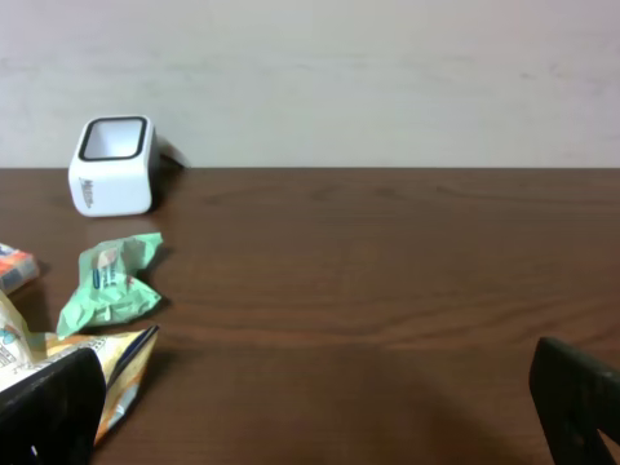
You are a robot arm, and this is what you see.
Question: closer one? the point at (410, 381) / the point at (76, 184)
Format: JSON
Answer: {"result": "point at (410, 381)"}

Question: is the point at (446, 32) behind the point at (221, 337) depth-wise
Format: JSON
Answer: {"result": true}

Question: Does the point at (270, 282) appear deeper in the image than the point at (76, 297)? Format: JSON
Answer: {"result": true}

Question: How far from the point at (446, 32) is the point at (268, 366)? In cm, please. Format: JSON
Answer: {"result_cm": 44.8}

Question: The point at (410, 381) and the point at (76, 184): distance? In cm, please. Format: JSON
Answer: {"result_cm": 40.2}

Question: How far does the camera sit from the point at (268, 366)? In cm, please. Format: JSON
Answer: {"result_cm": 29.9}

